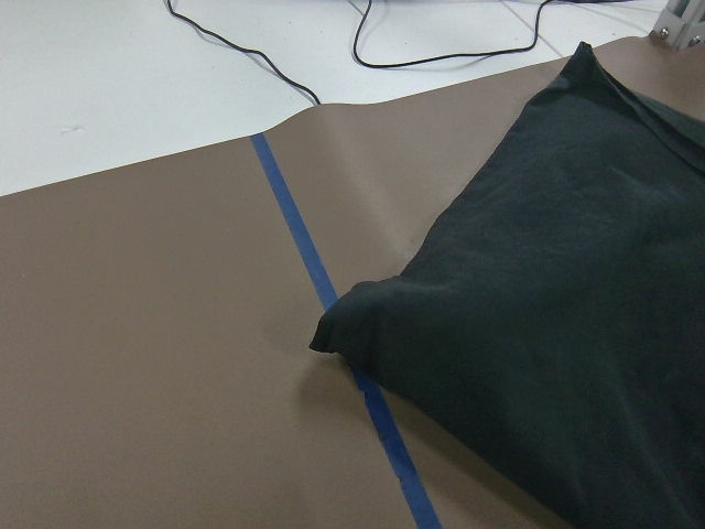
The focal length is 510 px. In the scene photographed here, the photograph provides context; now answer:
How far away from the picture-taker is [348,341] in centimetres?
26.7

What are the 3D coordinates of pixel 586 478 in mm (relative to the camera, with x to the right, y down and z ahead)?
(108, 98, 236)

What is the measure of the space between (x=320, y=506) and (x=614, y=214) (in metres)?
0.259

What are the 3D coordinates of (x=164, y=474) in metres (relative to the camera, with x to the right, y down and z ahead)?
(-0.089, 0.098, 0.242)

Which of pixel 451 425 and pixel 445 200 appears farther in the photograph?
pixel 445 200

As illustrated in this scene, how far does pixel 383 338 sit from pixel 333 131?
0.604 feet

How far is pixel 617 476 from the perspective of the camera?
0.780 ft

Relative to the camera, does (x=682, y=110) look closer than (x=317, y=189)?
No

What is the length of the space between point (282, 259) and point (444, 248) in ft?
0.324

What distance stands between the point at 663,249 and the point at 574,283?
69 mm

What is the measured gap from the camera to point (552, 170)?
0.359 m

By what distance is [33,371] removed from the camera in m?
0.270

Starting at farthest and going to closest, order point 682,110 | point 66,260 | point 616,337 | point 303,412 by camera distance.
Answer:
point 682,110 > point 66,260 > point 616,337 > point 303,412

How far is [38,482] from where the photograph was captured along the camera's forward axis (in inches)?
9.40

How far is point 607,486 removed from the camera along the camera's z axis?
23.5 cm

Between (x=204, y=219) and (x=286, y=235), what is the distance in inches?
2.17

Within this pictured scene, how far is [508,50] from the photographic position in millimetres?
634

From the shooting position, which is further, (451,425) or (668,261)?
(668,261)

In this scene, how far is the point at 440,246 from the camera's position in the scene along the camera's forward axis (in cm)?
31.2

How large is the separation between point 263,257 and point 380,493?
0.494 ft

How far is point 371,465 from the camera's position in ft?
0.805

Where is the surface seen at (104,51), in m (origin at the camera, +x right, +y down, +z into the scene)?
(-0.298, -0.259, 0.611)

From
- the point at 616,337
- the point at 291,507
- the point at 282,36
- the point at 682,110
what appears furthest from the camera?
the point at 282,36
